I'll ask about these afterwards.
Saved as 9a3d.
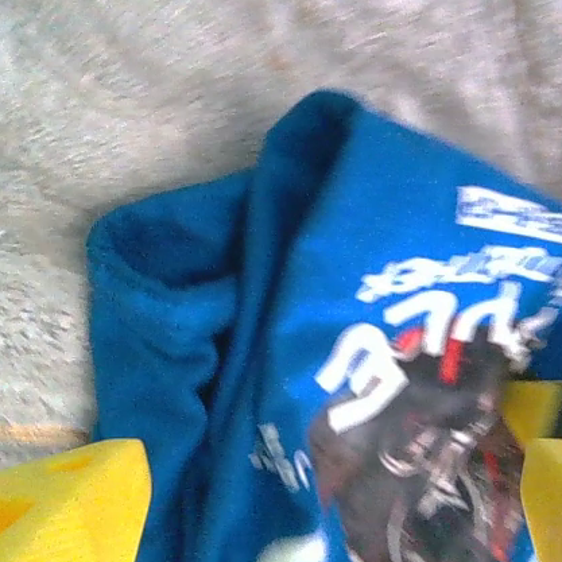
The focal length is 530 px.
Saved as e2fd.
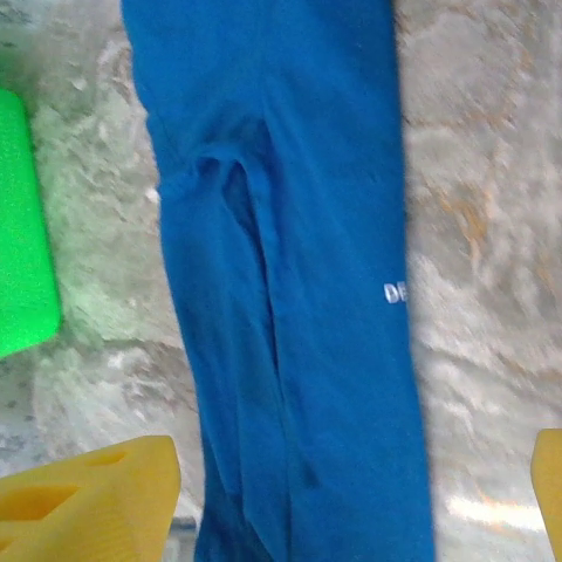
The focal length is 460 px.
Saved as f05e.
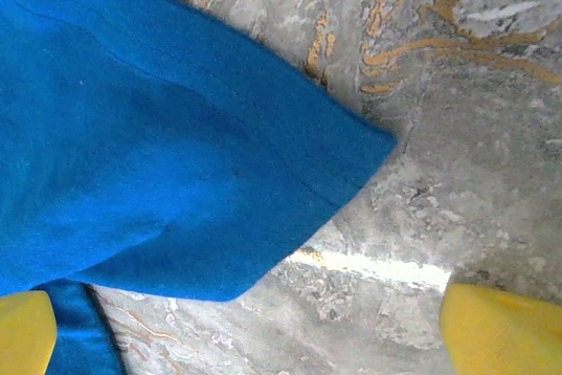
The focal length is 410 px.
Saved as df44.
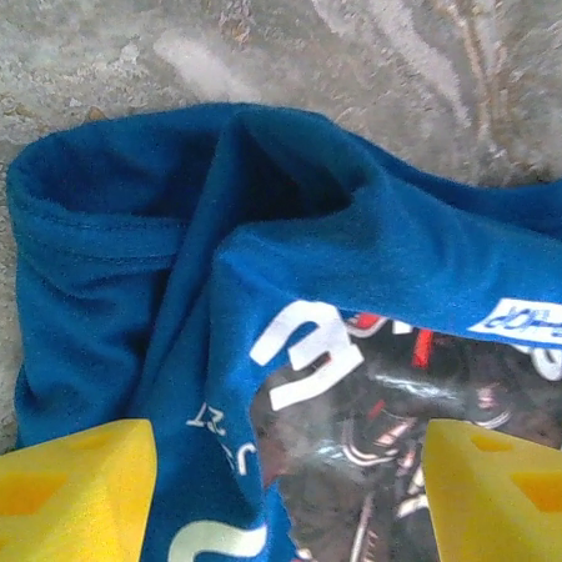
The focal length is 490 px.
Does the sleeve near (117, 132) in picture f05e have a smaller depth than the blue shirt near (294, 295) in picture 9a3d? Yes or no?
Yes.
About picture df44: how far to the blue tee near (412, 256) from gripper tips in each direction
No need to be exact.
Right: 25mm; up: 29mm; forward: 24mm.
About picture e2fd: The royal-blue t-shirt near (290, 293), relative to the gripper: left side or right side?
Left.
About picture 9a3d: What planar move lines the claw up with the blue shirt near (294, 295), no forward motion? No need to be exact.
Left: 11mm; up: 4mm.
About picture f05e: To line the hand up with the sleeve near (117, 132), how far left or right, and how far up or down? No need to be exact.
Left: 36mm; up: 29mm.
